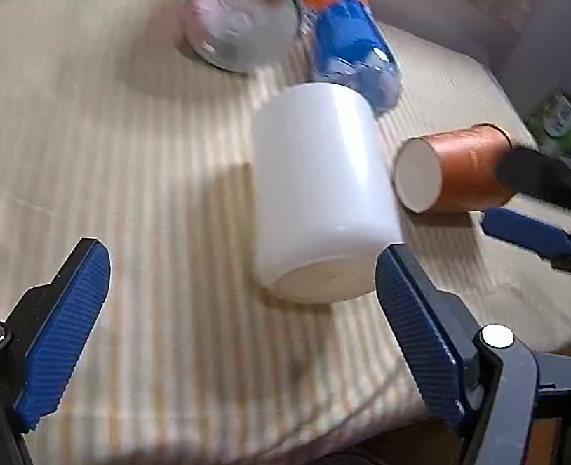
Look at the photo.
<question>Give the pixel coordinates of a blue bottle. Write can't see it for anything that's not in the picture.</question>
<answer>(353,43)</answer>
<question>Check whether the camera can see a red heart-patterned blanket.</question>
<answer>no</answer>
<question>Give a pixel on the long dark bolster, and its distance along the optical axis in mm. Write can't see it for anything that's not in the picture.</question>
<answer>can't see it</answer>
